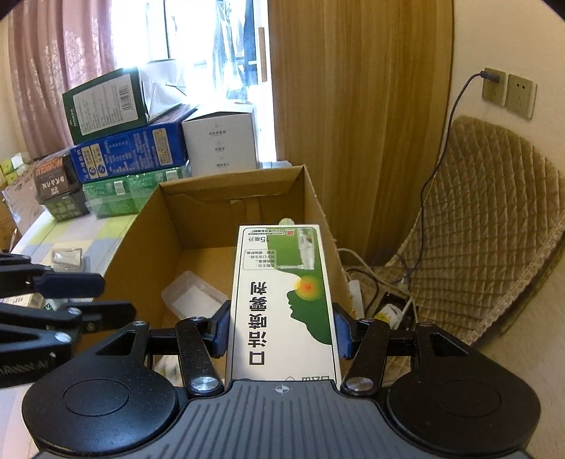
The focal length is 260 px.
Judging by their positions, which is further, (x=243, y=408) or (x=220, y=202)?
(x=220, y=202)

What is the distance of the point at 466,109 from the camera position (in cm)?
48.5

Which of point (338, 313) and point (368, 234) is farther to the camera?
point (368, 234)

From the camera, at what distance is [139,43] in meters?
1.038

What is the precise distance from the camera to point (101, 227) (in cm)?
48.3

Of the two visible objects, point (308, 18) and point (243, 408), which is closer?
point (243, 408)

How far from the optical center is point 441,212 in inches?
22.90

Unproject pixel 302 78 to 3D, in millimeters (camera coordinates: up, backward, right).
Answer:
(381, -520, 49)

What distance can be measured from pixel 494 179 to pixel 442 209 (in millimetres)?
187

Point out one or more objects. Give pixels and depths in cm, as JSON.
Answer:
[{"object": "quilted tan chair cover", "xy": [494, 219], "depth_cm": 39.9}]

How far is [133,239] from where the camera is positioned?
0.846 feet

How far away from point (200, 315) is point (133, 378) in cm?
26.3

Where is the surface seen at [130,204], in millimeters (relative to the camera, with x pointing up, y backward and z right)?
(84, -487, -315)

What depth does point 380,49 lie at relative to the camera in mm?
471

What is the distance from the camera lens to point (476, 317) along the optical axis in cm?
43.0

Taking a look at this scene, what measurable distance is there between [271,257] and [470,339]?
549 mm

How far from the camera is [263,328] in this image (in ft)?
0.362

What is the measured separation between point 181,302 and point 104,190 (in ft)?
1.114
